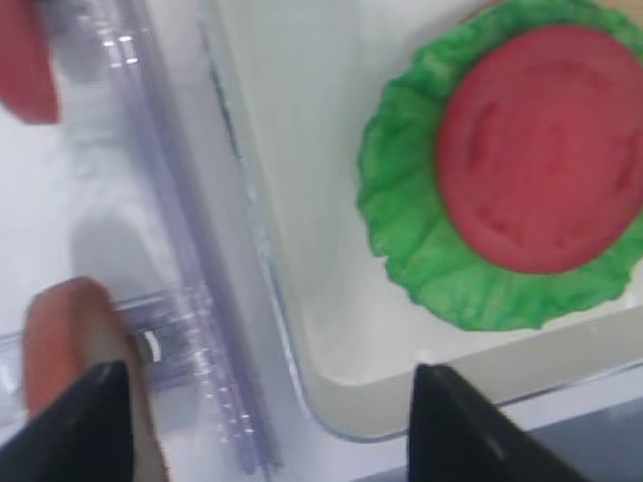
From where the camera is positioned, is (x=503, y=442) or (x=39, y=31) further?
(x=39, y=31)

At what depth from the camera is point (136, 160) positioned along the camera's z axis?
24.3cm

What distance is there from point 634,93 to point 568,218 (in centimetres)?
4.5

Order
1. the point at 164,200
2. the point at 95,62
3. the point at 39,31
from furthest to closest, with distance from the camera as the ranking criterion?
the point at 164,200
the point at 95,62
the point at 39,31

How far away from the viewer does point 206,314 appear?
0.27 m

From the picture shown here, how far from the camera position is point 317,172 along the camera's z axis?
259mm

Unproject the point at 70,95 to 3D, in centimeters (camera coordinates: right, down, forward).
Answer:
(-8.2, -4.8, 23.2)

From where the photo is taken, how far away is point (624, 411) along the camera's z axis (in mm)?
613

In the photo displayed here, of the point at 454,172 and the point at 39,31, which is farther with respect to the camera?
the point at 454,172

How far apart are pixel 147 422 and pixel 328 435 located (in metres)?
0.09

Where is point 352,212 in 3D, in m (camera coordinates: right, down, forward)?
(0.011, -0.011, 0.267)

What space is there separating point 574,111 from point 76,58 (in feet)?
0.53

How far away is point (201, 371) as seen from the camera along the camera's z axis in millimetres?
274

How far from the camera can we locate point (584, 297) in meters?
0.28

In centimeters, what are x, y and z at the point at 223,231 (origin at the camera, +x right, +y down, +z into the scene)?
(-3.5, -0.3, 25.6)

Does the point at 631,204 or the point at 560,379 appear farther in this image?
the point at 560,379

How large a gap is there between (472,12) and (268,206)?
9.6 centimetres

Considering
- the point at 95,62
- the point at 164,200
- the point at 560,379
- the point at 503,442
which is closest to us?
the point at 503,442

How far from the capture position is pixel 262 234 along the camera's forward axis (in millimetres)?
257

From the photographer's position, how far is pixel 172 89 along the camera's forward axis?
0.23 metres

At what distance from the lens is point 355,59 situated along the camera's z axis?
24.8cm
